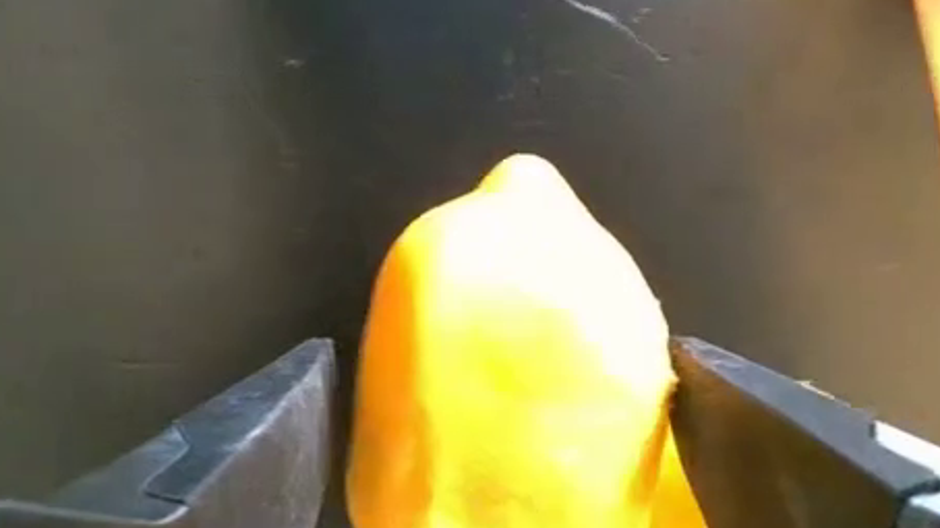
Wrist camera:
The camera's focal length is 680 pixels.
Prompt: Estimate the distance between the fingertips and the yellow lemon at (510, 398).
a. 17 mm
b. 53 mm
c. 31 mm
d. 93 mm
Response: a. 17 mm

